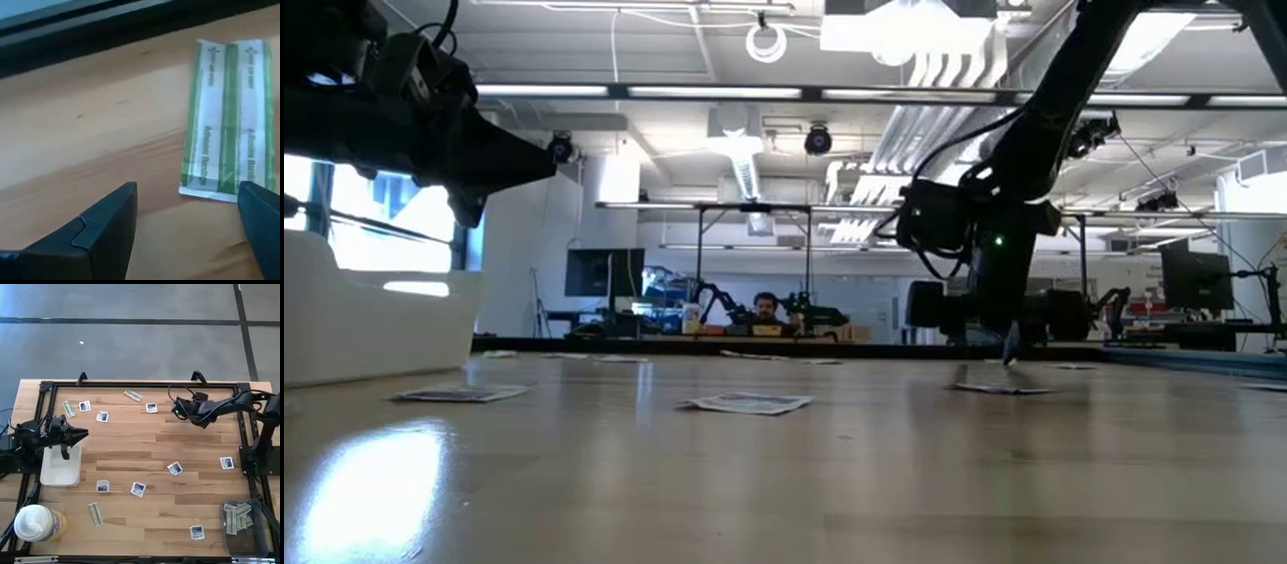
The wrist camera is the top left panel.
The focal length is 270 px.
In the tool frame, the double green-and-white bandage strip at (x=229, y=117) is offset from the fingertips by 0.020 metres to the right, 0.022 metres up and 0.032 metres forward.
